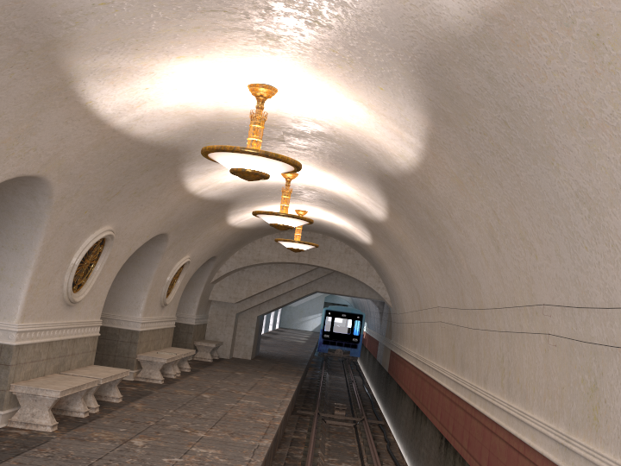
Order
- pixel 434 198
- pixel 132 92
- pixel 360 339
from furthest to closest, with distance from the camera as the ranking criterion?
pixel 360 339, pixel 434 198, pixel 132 92

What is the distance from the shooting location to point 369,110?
724 cm

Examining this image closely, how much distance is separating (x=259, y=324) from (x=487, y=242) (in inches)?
730

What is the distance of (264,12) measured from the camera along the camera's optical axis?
18.7ft

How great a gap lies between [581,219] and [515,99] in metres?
0.85

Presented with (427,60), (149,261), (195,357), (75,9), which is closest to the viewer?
(427,60)

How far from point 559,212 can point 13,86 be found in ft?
14.2

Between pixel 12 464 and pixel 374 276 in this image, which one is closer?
pixel 12 464

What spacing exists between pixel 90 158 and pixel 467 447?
221 inches

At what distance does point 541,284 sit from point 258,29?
3.03 meters

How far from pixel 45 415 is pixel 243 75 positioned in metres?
4.95

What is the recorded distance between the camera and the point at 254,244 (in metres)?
22.0

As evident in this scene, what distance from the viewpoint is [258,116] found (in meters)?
7.68

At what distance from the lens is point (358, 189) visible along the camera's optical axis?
11.9 metres

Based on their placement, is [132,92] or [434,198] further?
[434,198]

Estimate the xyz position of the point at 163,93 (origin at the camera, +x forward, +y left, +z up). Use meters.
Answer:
(7.76, 1.47, 1.39)

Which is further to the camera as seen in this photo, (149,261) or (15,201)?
(149,261)

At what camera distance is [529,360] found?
676 cm

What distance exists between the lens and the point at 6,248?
936cm

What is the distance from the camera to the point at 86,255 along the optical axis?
11.0 meters

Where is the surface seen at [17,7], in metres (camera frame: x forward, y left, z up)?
(5.25, 1.95, 1.51)

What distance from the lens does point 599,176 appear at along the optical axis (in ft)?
13.5

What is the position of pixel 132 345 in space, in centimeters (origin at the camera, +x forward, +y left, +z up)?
(1533, 350, -222)
